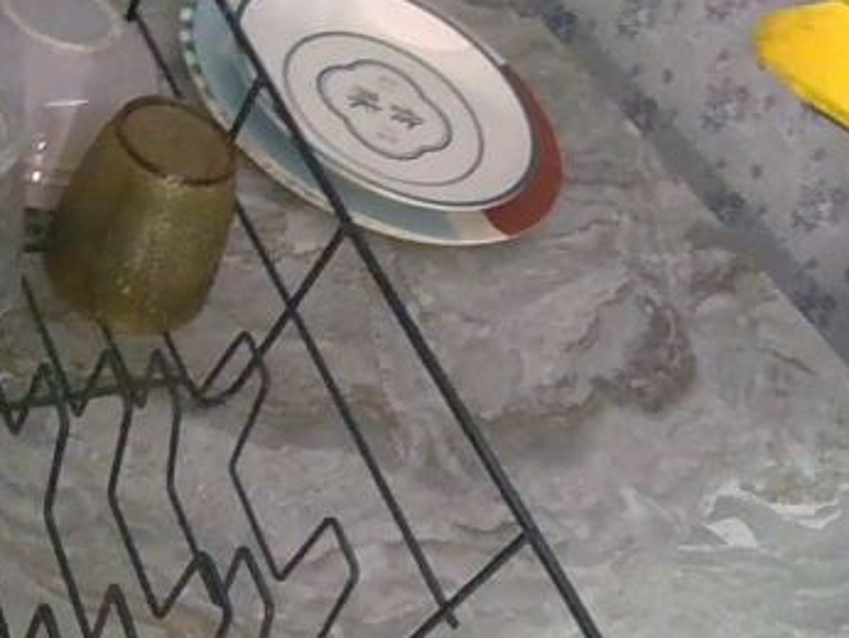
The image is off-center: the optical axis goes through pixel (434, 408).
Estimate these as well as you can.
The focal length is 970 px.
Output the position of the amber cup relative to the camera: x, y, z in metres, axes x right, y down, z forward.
-0.113, -0.071, 0.372
